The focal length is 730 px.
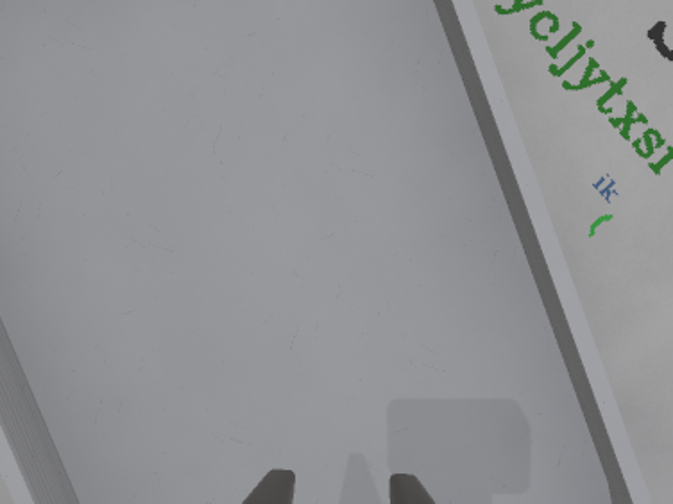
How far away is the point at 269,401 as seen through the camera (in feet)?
0.823

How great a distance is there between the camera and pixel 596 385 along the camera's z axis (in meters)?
0.224

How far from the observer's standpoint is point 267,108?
0.785ft

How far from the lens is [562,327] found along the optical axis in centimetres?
23.1

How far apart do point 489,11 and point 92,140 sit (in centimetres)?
13.8

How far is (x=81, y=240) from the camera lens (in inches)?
9.63

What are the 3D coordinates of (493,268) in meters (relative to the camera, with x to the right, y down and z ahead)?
(0.053, 0.006, 0.245)

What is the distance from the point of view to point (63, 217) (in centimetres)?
24.4

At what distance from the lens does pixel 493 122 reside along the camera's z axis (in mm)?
218

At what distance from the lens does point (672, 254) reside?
24.8cm

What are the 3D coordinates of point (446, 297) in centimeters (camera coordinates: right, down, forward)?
(3.7, 1.5, 24.7)

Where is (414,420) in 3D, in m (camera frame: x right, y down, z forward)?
(0.027, 0.058, 0.252)

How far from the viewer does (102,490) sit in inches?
10.02

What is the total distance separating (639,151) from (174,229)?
0.159 m
